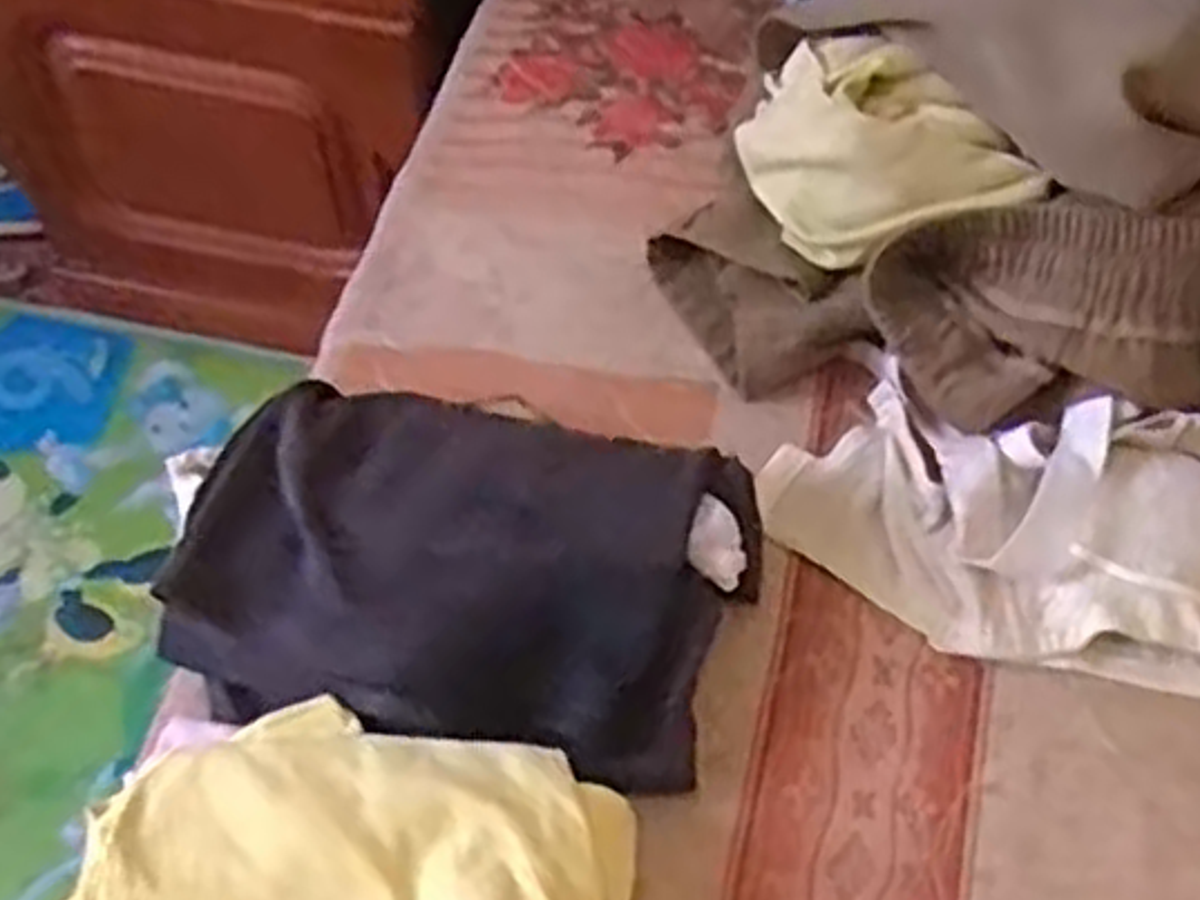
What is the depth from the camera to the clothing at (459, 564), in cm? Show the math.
Edges: (196, 497), (756, 602)
True size across the view ≈ 25.6 cm
Size in pixels = √((756 - 196)² + (602 - 497)²) = 570 px
Focal length ≈ 1370 px
Depth = focal length · true size / size in pixels = 1370 · 25.6 / 570 = 61.5 cm
